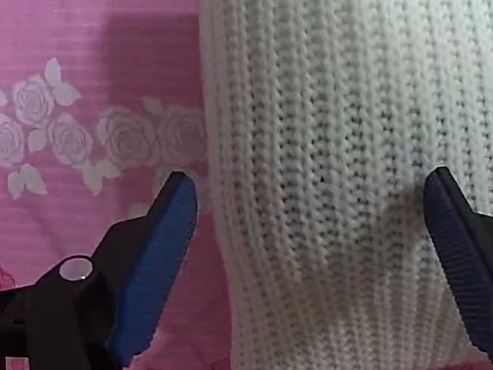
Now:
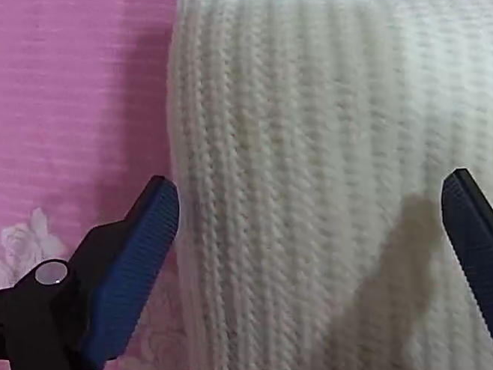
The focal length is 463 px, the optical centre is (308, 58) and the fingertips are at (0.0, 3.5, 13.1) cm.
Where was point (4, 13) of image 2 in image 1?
out of view
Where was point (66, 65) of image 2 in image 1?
out of view
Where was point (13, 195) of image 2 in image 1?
[28, 49]
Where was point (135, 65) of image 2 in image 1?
out of view
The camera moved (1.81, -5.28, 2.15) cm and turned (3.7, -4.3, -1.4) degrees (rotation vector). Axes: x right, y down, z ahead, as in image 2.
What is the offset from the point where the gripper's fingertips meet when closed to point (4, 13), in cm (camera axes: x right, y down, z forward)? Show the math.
Same point in image 1: out of view, so can't triangulate
Depth by eye ≈ 17.4 cm
Right of the camera ≈ -13.6 cm
Down from the camera ≈ -2.0 cm
Offset = (right, down, depth) - fingertips = (-13.6, -2.0, 17.4) - (0.0, 3.5, 13.1) = (-13.6, -5.5, 4.3) cm
Would the fingertips close on that exact spot? no
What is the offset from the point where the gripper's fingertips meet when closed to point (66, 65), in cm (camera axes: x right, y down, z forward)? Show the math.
Same point in image 1: out of view, so can't triangulate
Depth by eye ≈ 18.1 cm
Right of the camera ≈ -10.5 cm
Down from the camera ≈ 0.3 cm
Offset = (right, down, depth) - fingertips = (-10.5, 0.3, 18.1) - (0.0, 3.5, 13.1) = (-10.5, -3.2, 5.0) cm
Would the fingertips close on that exact spot? no
